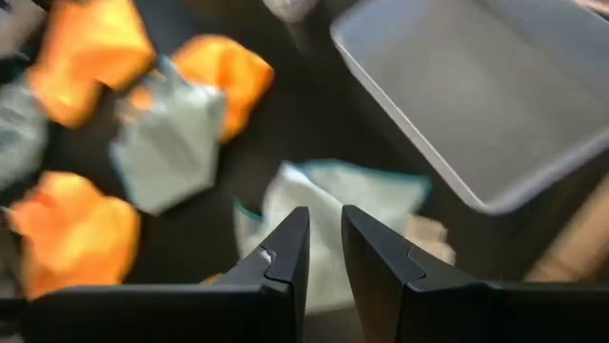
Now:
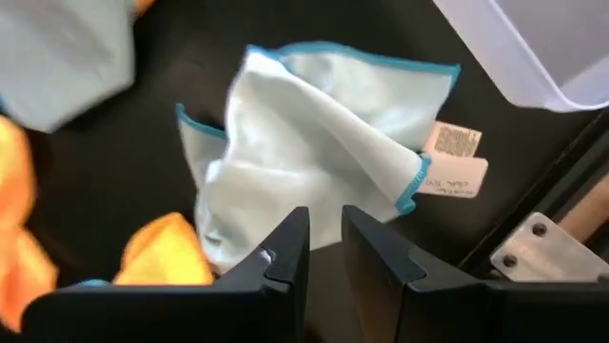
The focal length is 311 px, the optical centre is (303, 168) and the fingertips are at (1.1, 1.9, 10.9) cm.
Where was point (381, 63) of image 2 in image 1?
[371, 174]
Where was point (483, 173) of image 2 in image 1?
[454, 257]
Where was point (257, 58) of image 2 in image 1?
[288, 169]
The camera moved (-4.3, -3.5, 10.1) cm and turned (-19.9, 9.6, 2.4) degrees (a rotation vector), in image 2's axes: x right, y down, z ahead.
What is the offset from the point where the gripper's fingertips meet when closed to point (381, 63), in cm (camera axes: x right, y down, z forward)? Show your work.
Match in image 1: (371, 174)
Lens distortion: small
Without the rotation = (371, 174) rotated by (19.9, -9.6, -2.4) degrees = (317, 61)
Disparity in x = 317 - 381 = -64 px
Pixels from centre = 317 - 303 = 14 px
Depth = (focal length · move right - pixels from centre · move ahead) / disparity = (311 · (-4.3) - 14 · 10.1) / (-64) = (-1337.3 - 141.4) / (-64) = -1478.7 / (-64) = 23.1 cm
Right of the camera = (x - centre x) · depth / focal length = (381 - 303) · 23.1 / 311 = 5.8 cm
Down from the camera = (y - centre y) · depth / focal length = (63 - 168) · 23.1 / 311 = -7.8 cm
From the fingertips = (right, down, depth) - fingertips = (5.8, -7.8, 23.1) - (1.1, 1.9, 10.9) = (4.7, -9.7, 12.2) cm
Between the fingers? no
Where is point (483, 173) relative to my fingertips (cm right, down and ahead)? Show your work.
Match in image 1: (454, 257)
Lens distortion: small
Without the rotation = (454, 257) rotated by (19.9, -9.6, -2.4) degrees = (391, 140)
Disparity in x = 391 - 483 = -92 px
Pixels from centre = 391 - 303 = 88 px
Depth = (focal length · move right - pixels from centre · move ahead) / disparity = (311 · (-4.3) - 88 · 10.1) / (-92) = (-1337.3 - 888.8) / (-92) = -2226.1 / (-92) = 24.2 cm
Right of the camera ≈ 14.2 cm
Down from the camera ≈ 0.4 cm
From the fingertips = (right, down, depth) - fingertips = (14.2, 0.4, 24.2) - (1.1, 1.9, 10.9) = (13.1, -1.5, 13.3) cm
Between the fingers? no
